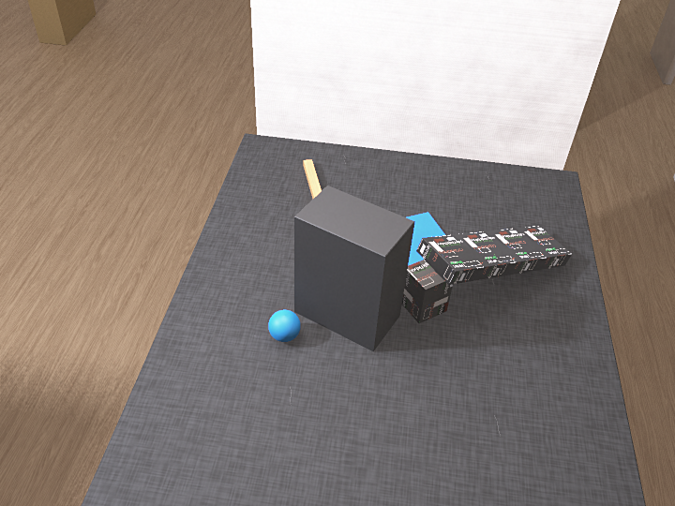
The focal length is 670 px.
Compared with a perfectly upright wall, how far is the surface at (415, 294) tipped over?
Approximately 0 degrees.
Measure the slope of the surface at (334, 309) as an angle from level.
Approximately 90 degrees.
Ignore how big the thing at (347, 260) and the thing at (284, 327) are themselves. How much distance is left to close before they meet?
Approximately 0.8 inches.
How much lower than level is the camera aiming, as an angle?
Approximately 43 degrees.
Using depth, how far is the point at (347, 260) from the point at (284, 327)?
Approximately 4.9 inches.
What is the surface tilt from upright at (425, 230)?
Approximately 90 degrees.
